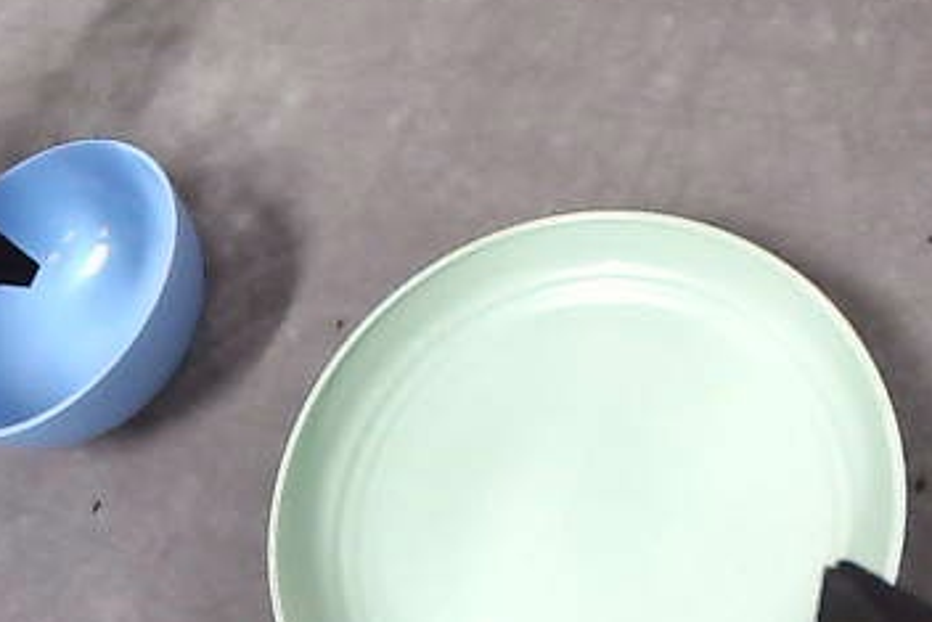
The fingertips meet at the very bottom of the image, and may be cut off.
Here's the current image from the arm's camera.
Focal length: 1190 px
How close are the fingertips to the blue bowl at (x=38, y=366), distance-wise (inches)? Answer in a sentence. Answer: Measured at the fingertips, my distance to the blue bowl at (x=38, y=366) is 16.3 inches.
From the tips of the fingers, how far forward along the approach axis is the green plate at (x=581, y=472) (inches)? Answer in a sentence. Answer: Ignoring sideways offset, the green plate at (x=581, y=472) is ahead of the fingertips along the gripper's axis by 9.2 inches.
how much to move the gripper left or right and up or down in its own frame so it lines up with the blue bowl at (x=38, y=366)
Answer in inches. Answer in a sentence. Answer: Aligning the claw with the blue bowl at (x=38, y=366) in the tool frame takes 5.9 inches left and 5.2 inches down.
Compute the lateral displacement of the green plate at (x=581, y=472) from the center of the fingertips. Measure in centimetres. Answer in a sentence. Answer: Lining my fingers up with the green plate at (x=581, y=472) takes a sideways move of 6.2 centimetres right.
